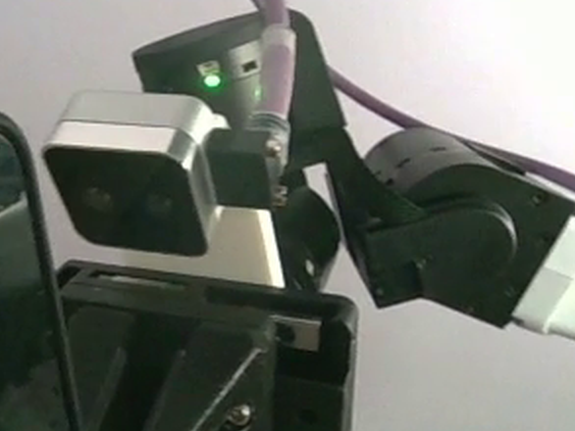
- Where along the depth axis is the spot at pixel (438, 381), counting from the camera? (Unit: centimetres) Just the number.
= 72.8
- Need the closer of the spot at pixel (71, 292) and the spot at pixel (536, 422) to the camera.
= spot at pixel (71, 292)
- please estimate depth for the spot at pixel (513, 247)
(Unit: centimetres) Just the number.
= 29.7
